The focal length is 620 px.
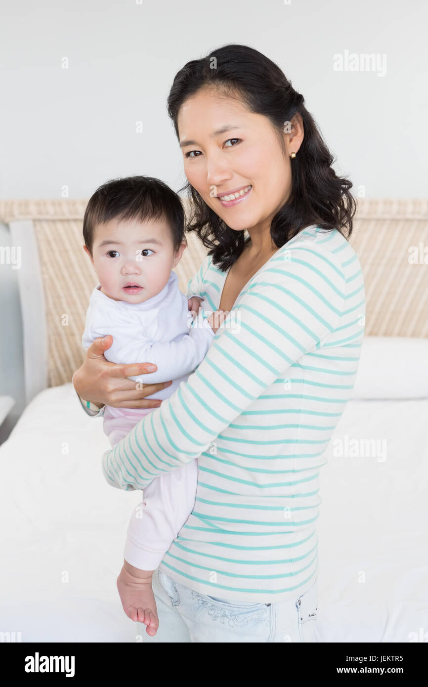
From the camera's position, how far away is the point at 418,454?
6.39 ft

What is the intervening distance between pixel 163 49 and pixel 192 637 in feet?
7.26

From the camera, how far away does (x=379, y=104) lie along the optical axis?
8.28ft

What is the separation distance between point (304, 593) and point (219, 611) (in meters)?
0.13

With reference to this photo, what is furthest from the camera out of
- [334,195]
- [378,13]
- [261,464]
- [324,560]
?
[378,13]

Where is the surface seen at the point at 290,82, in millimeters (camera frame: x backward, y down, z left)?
(-1059, -447, -131)

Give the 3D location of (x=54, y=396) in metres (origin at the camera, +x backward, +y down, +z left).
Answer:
(-2.44, 0.21, 0.63)

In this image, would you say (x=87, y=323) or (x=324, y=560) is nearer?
(x=87, y=323)

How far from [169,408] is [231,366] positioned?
11 centimetres

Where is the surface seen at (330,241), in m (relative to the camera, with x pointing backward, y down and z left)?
(-0.89, -0.15, -0.17)

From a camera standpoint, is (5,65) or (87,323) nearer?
(87,323)

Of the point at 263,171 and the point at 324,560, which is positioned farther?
the point at 324,560

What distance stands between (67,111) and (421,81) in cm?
143

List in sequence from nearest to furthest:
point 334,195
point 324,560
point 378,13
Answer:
point 334,195 < point 324,560 < point 378,13

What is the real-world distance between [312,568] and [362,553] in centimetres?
54

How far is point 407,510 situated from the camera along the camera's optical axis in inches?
64.9

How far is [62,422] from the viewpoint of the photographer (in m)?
2.18

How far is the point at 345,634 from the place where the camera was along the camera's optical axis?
121 cm

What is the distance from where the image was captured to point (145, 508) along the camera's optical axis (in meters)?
0.99

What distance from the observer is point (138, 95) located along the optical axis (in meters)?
2.49

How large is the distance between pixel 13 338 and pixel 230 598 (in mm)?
2090

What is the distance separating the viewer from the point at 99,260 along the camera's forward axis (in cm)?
108

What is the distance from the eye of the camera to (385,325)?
2.73 metres
